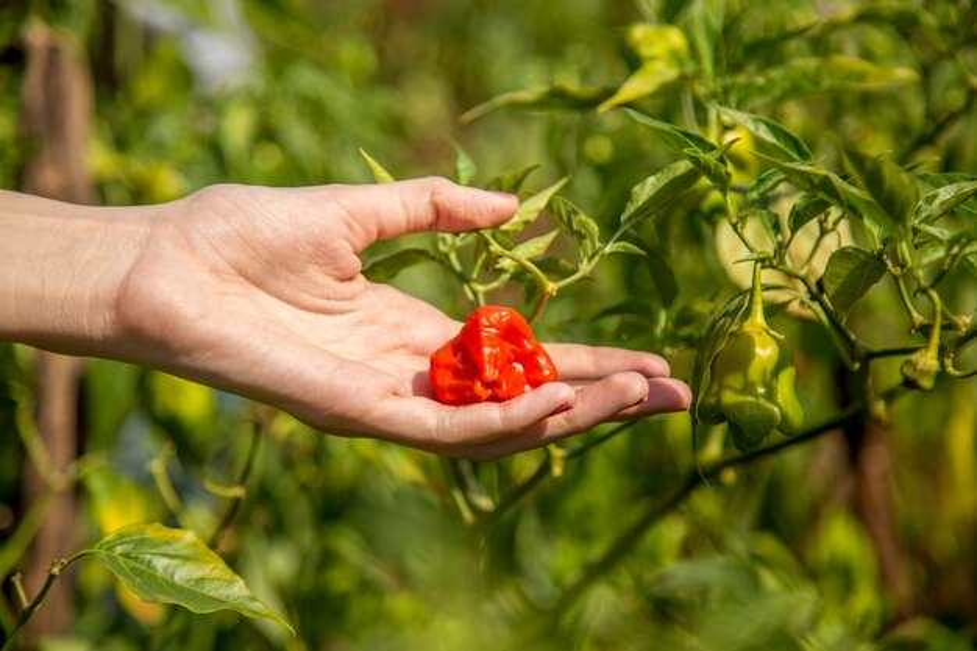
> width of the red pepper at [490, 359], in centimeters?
Approximately 3.9 centimeters.
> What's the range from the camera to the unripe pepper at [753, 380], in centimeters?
Approximately 53.3 centimeters.
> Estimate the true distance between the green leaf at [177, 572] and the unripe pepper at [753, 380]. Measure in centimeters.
Approximately 18.4 centimeters.
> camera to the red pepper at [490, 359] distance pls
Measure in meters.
Approximately 0.589 meters.
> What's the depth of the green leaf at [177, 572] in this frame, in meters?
Approximately 0.527 meters.
